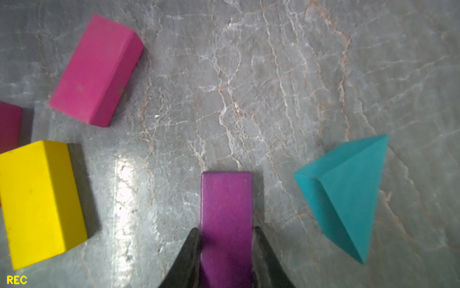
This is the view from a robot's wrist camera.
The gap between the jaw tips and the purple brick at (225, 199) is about 2 cm.
